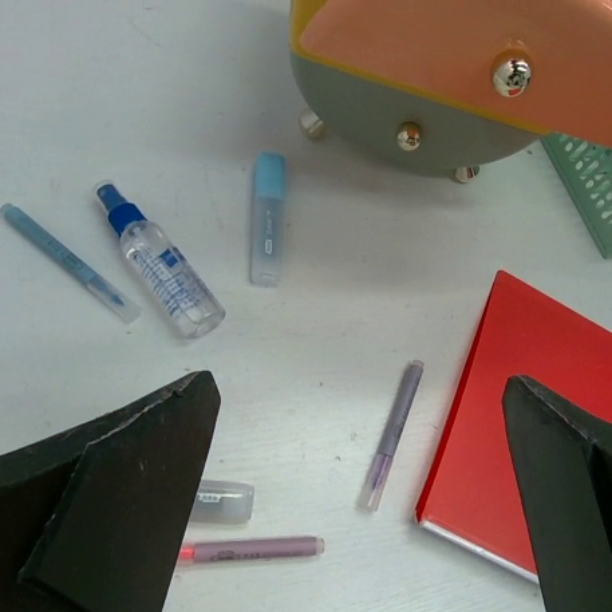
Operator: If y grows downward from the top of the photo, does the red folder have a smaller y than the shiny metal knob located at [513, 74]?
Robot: No
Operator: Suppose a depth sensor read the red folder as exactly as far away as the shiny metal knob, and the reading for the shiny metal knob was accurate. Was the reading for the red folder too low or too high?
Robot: Too low
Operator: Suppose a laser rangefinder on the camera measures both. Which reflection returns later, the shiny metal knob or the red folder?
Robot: The red folder
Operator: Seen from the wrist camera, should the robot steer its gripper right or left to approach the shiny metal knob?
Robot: Right
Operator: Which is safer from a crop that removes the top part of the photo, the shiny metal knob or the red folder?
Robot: The red folder
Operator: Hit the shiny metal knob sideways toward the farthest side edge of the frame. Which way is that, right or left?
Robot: Left
